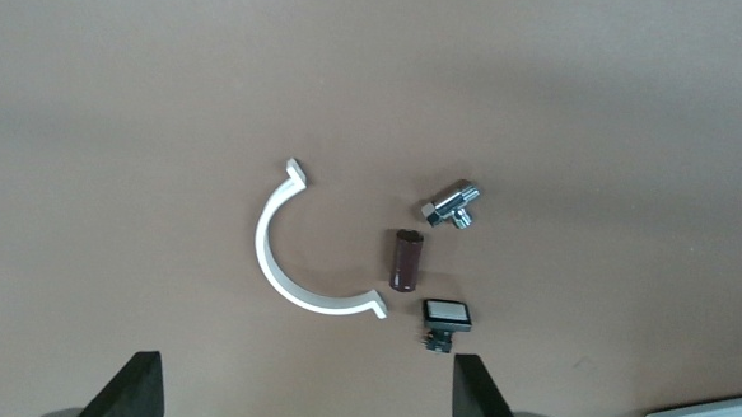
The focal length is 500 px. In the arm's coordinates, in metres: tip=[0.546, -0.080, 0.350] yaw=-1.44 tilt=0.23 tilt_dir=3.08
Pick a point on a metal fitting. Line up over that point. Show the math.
Metal fitting: at (449, 205)
Going straight down, the gripper lands at: (343, 148)
Offset right in the picture: about 0.106 m
Offset up in the picture: about -0.056 m
Picture right, in the arm's axes = (cos(yaw), sin(yaw)) = (cos(-1.44), sin(-1.44)) = (0.130, -0.991)
Picture up, in the arm's axes = (-sin(yaw), cos(yaw)) = (0.991, 0.130)
Move = offset right * picture right + offset up * picture up = 0.106 * (0.130, -0.991) + (-0.056) * (0.991, 0.130) = (-0.042, -0.112) m
Target = tip + move = (0.546, -0.080) + (-0.042, -0.112) = (0.504, -0.192) m
Length of the move = sqrt((-0.042)^2 + (-0.112)^2) = 0.120 m
Lined up before the move (within 0.02 m)? 0.120 >= 0.02, so no
